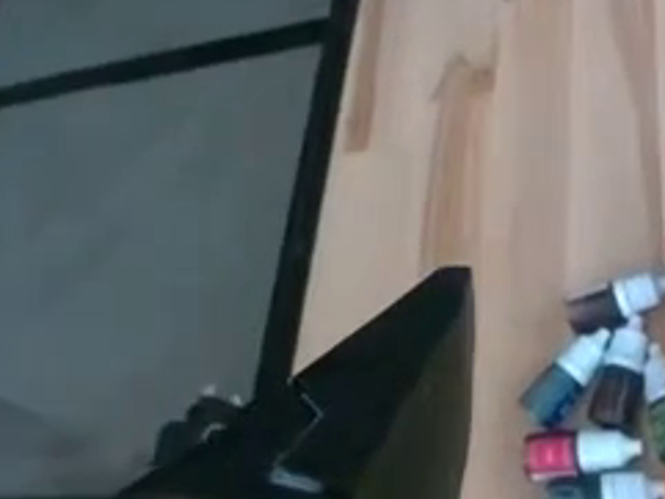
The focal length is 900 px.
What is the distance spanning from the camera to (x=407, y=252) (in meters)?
0.461

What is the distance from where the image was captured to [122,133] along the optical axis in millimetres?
1998

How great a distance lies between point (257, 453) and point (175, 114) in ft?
6.318

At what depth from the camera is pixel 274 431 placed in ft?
0.231

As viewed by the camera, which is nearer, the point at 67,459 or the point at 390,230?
the point at 390,230

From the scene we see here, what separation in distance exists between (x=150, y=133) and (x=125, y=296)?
0.370m

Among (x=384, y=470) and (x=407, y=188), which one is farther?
(x=407, y=188)

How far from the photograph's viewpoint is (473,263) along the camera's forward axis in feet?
1.438

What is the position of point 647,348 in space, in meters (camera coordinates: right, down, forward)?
(0.131, 0.043, 0.362)

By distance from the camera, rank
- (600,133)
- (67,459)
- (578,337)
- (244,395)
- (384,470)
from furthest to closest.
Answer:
1. (67,459)
2. (244,395)
3. (600,133)
4. (578,337)
5. (384,470)

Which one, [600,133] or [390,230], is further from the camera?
[390,230]

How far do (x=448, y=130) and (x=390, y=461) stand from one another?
1.389ft

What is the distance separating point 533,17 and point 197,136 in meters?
1.447

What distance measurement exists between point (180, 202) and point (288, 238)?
133.6 cm

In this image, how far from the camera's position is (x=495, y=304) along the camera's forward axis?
1.385 ft

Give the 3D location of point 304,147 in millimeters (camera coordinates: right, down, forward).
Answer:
(-14, -59, 531)

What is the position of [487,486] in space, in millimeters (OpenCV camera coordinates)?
(67, 101, 387)

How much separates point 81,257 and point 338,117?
1433 millimetres

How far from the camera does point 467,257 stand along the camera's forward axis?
0.441 meters

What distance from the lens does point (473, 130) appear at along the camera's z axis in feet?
1.551

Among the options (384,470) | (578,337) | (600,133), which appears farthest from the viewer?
(600,133)

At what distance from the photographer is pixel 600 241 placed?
0.407 m

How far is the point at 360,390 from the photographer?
7.7 cm
